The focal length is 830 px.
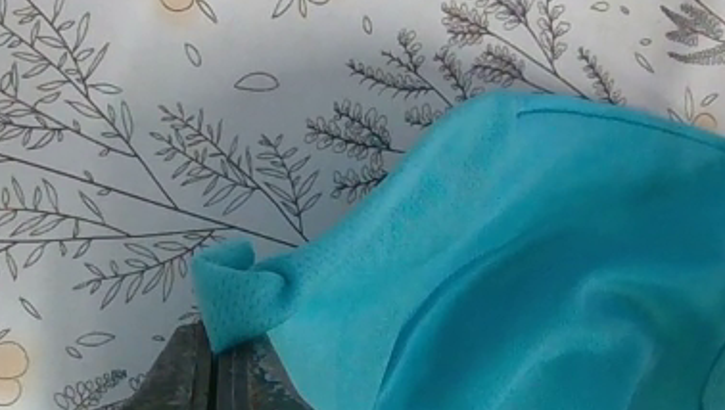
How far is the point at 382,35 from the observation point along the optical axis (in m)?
0.22

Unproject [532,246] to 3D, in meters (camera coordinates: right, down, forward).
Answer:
(0.047, 0.012, 0.243)

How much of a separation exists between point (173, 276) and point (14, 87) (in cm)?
6.0

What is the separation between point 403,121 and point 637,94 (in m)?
0.08

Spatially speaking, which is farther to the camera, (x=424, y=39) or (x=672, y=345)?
(x=672, y=345)

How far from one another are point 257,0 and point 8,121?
2.66 inches

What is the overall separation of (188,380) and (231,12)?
0.12 m

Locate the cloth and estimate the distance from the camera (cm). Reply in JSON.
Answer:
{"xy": [246, 299], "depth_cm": 13.4}

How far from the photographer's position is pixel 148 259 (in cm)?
20.1

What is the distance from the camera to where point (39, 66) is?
0.599 feet

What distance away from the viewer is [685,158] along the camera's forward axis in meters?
0.26

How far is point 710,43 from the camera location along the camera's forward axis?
10.79 inches

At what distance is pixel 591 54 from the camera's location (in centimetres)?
25.4

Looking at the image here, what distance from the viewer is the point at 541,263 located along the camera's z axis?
245 mm

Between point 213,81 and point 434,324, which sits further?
point 434,324

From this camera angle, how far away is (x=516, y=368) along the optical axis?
0.778 ft

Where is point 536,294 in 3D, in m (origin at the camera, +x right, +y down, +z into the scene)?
(0.048, 0.026, 0.242)

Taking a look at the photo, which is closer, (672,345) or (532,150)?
(532,150)
